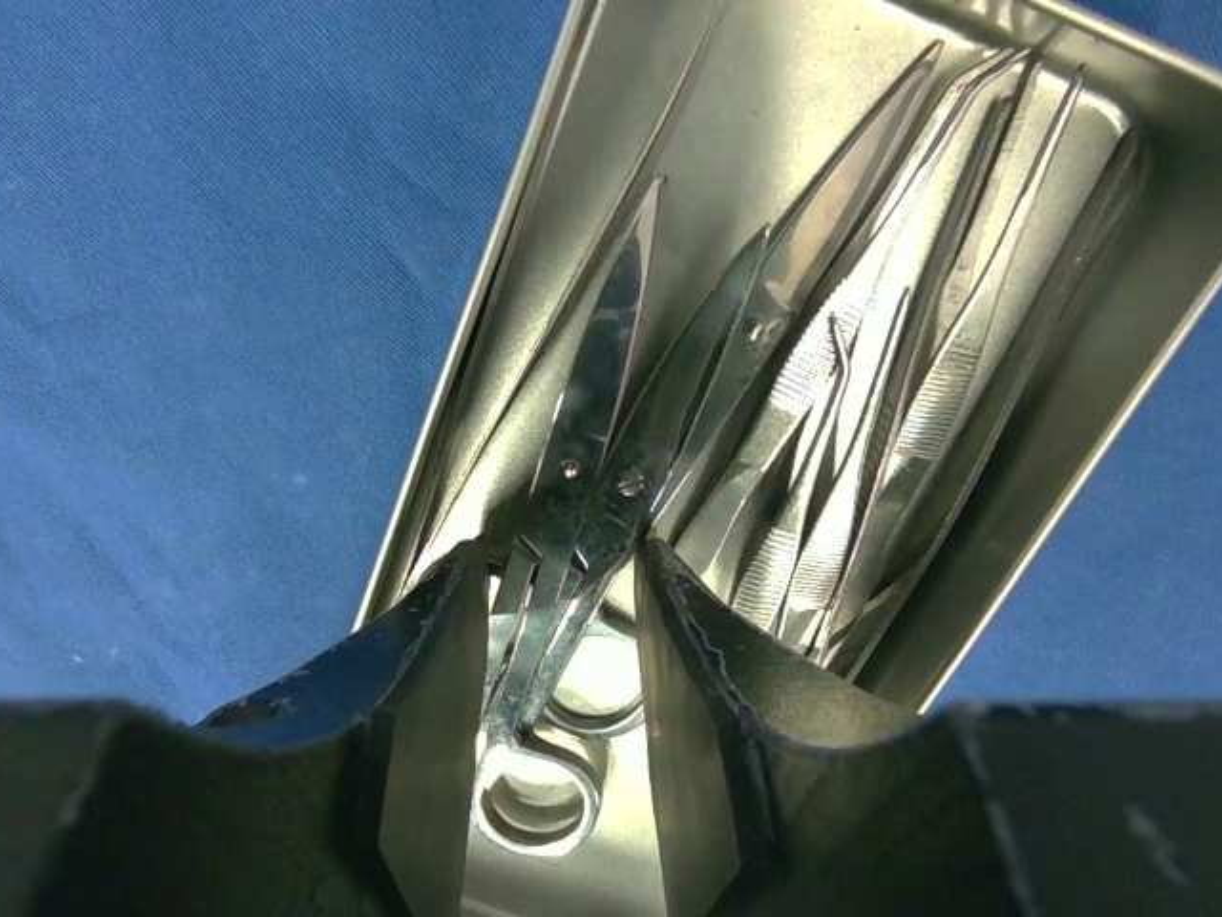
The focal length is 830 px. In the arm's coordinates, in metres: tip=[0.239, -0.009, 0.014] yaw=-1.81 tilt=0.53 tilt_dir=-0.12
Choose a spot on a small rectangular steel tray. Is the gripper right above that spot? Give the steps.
Small rectangular steel tray: pixel (806, 58)
Going straight down, the gripper lands at: (560, 554)
Error right in the picture: about 0.036 m
Error up in the picture: about 0.081 m
Picture right, in the arm's axes = (cos(yaw), sin(yaw)) = (cos(-1.81), sin(-1.81)) = (-0.237, -0.972)
Picture up, in the arm's axes = (-sin(yaw), cos(yaw)) = (0.972, -0.237)
Move = error right * picture right + error up * picture up = 0.036 * (-0.237, -0.972) + 0.081 * (0.972, -0.237) = (0.070, -0.054) m
New position = tip + move = (0.239, -0.009) + (0.070, -0.054) = (0.309, -0.063) m
Length of the move = sqrt(0.070^2 + (-0.054)^2) = 0.088 m
Lined up (within 0.02 m)? 0.088 >= 0.02, so no
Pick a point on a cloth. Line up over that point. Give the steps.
Cloth: pixel (130, 205)
Going straight down, the gripper lands at: (560, 554)
Error right in the picture: about -0.069 m
Error up in the picture: about 0.061 m
Picture right, in the arm's axes = (cos(yaw), sin(yaw)) = (cos(-1.81), sin(-1.81)) = (-0.237, -0.972)
Picture up, in the arm's axes = (-sin(yaw), cos(yaw)) = (0.972, -0.237)
Move = error right * picture right + error up * picture up = -0.069 * (-0.237, -0.972) + 0.061 * (0.972, -0.237) = (0.076, 0.053) m
New position = tip + move = (0.239, -0.009) + (0.076, 0.053) = (0.315, 0.044) m
Length of the move = sqrt(0.076^2 + 0.053^2) = 0.093 m
Lined up before moving (within 0.02 m)? 0.093 >= 0.02, so no
